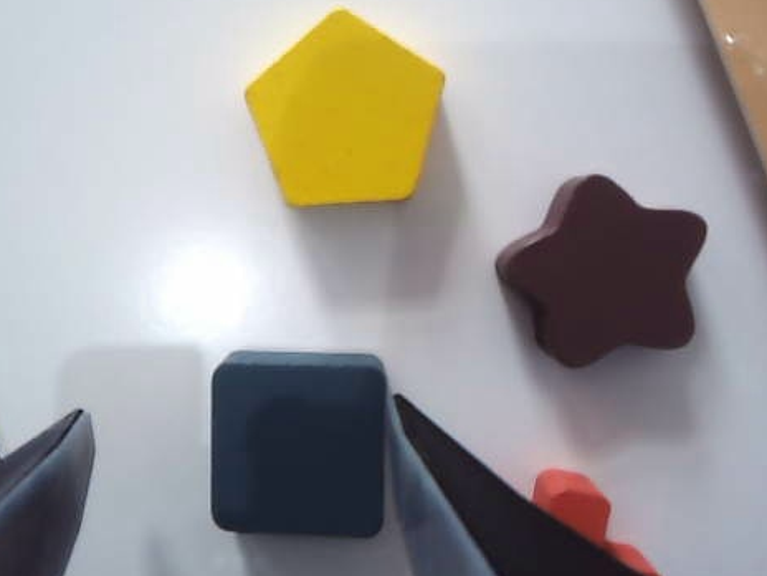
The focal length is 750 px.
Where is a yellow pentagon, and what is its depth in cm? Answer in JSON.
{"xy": [343, 110], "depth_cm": 13.3}
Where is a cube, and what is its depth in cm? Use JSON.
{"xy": [301, 444], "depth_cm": 13.9}
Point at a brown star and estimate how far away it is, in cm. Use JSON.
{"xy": [604, 268], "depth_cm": 13.1}
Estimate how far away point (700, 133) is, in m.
0.136
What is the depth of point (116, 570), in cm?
16.5
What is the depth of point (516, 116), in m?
0.141
